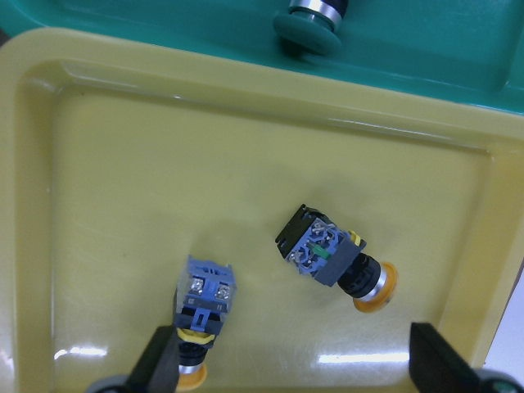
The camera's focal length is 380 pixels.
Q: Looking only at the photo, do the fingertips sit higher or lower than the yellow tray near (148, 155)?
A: lower
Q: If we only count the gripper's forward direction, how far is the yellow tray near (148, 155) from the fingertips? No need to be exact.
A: 7cm
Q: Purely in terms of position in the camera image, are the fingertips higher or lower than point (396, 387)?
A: higher
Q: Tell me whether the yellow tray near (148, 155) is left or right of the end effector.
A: left
